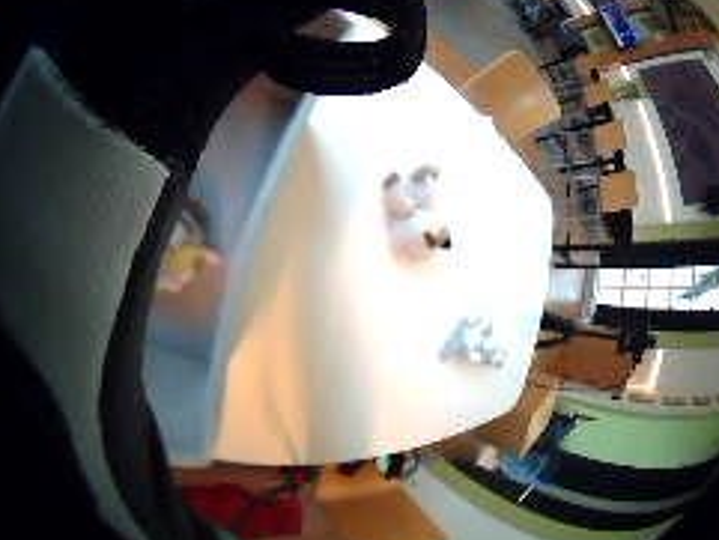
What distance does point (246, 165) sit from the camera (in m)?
0.233

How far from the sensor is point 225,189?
0.742 feet

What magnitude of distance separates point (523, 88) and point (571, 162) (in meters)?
3.333

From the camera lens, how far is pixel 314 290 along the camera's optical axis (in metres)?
0.286

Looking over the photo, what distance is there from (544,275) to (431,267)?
533 mm

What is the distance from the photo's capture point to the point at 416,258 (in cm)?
34.5

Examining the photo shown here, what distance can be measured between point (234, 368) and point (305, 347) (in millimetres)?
95

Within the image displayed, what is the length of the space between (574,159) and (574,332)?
3589 millimetres

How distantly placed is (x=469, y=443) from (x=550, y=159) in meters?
3.861

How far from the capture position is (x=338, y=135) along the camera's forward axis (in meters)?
0.282

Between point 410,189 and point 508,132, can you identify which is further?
point 508,132

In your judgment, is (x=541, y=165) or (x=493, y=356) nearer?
(x=493, y=356)

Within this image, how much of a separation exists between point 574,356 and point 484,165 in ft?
11.573

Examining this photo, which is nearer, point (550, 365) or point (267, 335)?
point (267, 335)

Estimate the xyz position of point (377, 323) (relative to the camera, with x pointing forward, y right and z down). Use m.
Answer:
(0.328, 0.026, 0.080)

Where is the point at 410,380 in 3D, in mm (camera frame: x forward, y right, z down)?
(366, 85, 194)

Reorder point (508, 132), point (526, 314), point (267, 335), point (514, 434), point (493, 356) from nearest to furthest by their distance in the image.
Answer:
point (267, 335), point (493, 356), point (526, 314), point (508, 132), point (514, 434)

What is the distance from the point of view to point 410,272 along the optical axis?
347 millimetres

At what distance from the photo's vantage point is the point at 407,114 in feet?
1.070

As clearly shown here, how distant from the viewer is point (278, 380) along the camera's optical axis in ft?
0.891

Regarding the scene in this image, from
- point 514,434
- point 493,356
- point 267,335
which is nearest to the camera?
point 267,335

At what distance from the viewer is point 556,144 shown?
229.0 cm

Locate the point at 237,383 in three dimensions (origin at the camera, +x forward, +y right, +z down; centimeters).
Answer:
(24.8, -15.5, 14.3)
